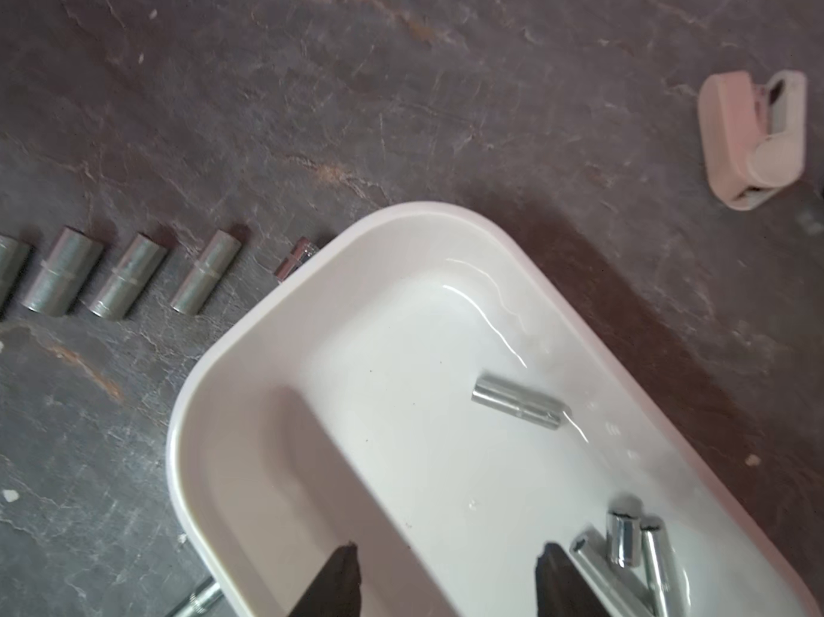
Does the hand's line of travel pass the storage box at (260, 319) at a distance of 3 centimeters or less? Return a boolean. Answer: false
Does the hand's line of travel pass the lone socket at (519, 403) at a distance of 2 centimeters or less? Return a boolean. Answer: false
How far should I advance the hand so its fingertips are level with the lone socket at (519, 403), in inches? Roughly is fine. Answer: 4 inches
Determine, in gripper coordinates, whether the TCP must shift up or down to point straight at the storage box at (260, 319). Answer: up
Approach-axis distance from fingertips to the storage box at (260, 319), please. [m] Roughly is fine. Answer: 0.09 meters
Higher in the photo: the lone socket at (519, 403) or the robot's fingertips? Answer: the lone socket at (519, 403)
